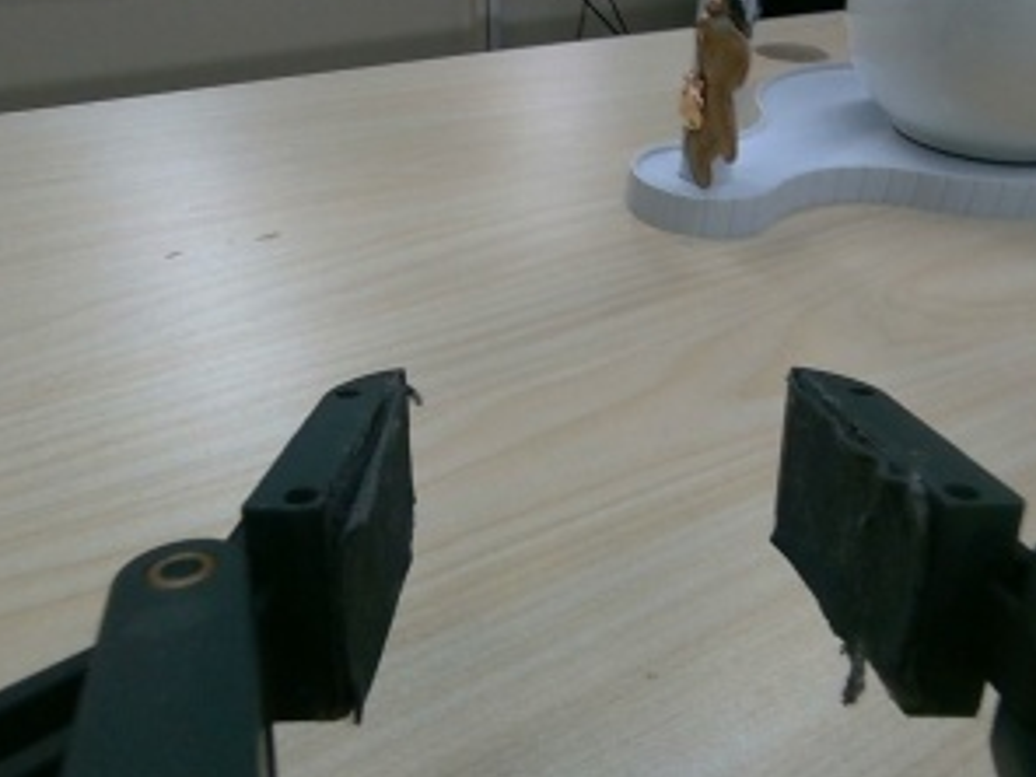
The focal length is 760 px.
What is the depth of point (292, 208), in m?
0.284
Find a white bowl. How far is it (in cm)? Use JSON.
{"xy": [1016, 68], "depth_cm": 26.1}
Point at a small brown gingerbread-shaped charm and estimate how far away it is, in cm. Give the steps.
Pixel: (722, 47)
Edge pixels: (700, 187), (724, 6)
Size in the image = sqrt((724 - 700)^2 + (187 - 6)^2) = 183 px
Real size: about 6.0 cm
Depth = focal length * real size / size in the image = 760 * 6.0 / 183 = 24.9 cm
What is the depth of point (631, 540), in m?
0.160
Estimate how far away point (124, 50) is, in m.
1.255
